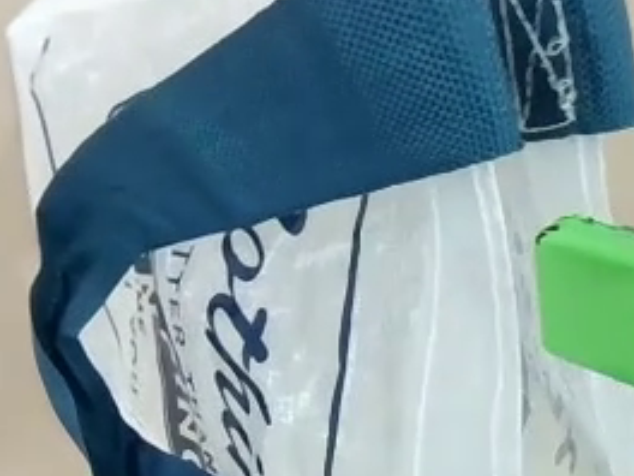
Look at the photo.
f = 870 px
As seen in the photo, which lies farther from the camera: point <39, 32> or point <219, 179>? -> point <39, 32>
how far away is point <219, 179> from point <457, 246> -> approx. 5.7 centimetres
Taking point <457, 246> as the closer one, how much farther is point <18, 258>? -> approx. 23.4 centimetres
